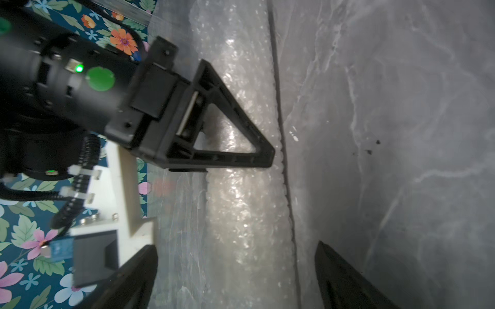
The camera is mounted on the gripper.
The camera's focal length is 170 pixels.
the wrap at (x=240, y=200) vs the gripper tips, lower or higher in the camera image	higher
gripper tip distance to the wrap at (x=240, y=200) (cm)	5
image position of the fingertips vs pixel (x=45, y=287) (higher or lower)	higher
